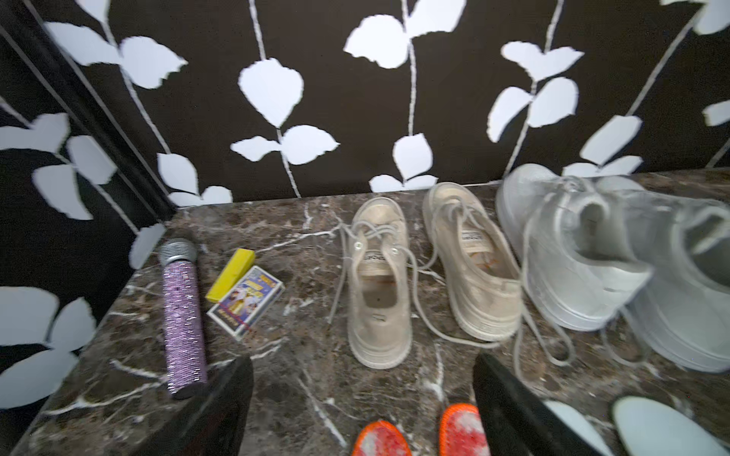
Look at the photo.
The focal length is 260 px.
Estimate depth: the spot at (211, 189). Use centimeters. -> 54.3 centimeters.
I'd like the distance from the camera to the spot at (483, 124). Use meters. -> That's 0.455 meters.
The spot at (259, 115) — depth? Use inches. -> 17.4 inches, roughly.
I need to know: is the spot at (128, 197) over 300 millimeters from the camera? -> yes
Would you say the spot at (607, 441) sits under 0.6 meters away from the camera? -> yes
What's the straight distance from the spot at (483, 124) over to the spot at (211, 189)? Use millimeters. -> About 549 millimeters.
